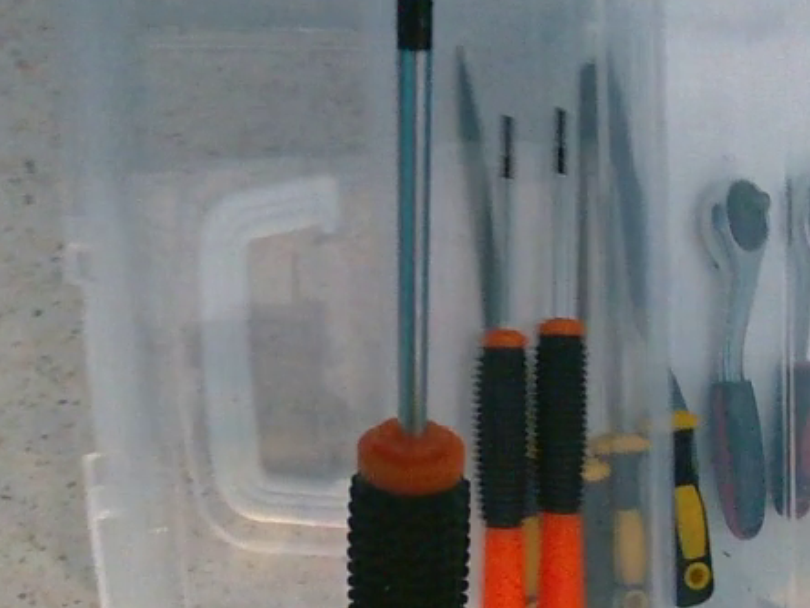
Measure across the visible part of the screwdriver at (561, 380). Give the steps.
True span ≈ 1.2 cm
Endpoints: (535, 380), (584, 380)
Span in the image = 584 - 535 = 49 px
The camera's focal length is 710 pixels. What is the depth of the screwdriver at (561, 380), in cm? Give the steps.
Distance from the camera = focal length × true span / span in the image = 710 × 1.2 / 49 = 17.4 cm
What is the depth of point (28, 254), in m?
0.253
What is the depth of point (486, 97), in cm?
28.1
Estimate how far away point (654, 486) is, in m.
0.212
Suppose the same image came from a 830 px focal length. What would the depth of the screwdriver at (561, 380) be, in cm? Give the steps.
Distance from the camera = focal length × true span / span in the image = 830 × 1.2 / 49 = 20.3 cm
